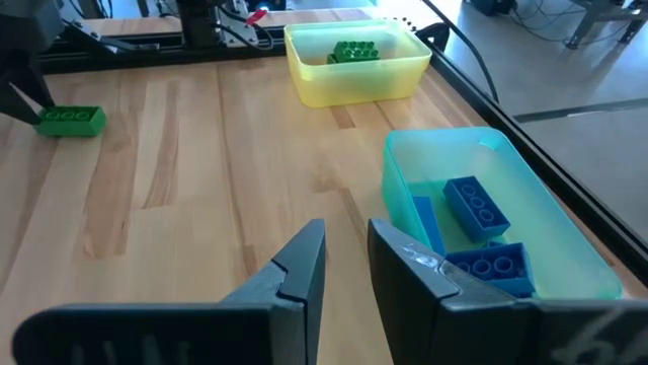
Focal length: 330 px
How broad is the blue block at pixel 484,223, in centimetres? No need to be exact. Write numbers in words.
Four centimetres
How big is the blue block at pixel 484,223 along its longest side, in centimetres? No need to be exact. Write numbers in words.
Seven centimetres
